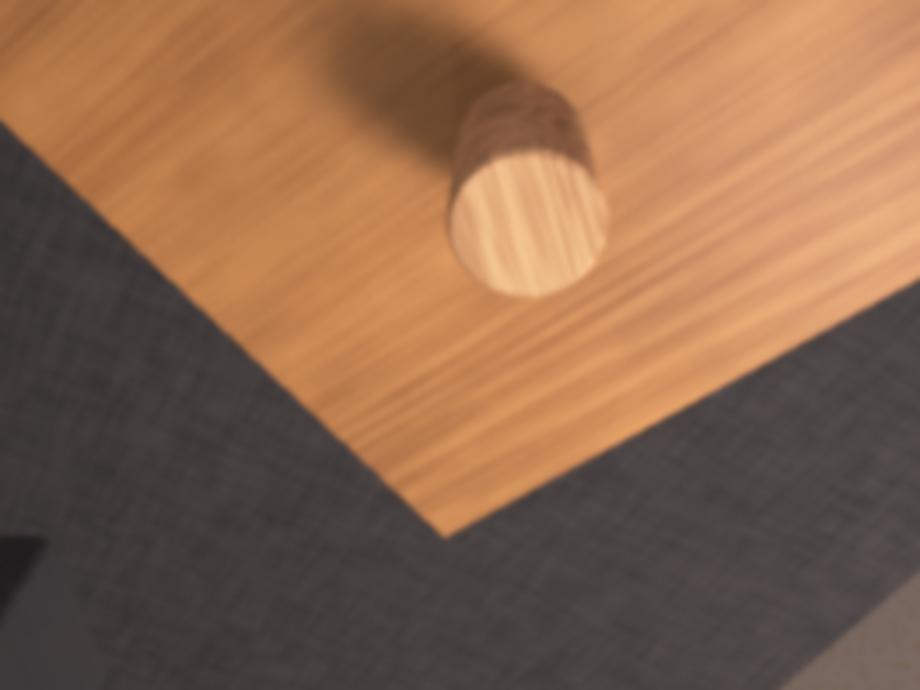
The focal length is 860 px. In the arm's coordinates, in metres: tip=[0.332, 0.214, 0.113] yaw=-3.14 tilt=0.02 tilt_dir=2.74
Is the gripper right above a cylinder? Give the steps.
Cylinder: at (526, 190)
Going straight down, the gripper lands at: (516, 176)
Gap right in the picture ≈ 0.002 m
Gap up in the picture ≈ -0.004 m
Picture right, in the arm's axes = (cos(yaw), sin(yaw)) = (cos(-3.14), sin(-3.14)) = (-1.000, -0.002)
Picture up, in the arm's axes = (-sin(yaw), cos(yaw)) = (0.002, -1.000)
Move = gap right × picture right + gap up × picture up = 0.002 × (-1.000, -0.002) + (-0.004) × (0.002, -1.000) = (-0.002, 0.004) m
Target = tip + move = (0.332, 0.214) + (-0.002, 0.004) = (0.330, 0.218) m
Distance to move = √((-0.002)² + 0.004²) = 0.004 m
Lined up (within 0.02 m)? 0.004 < 0.02, so yes
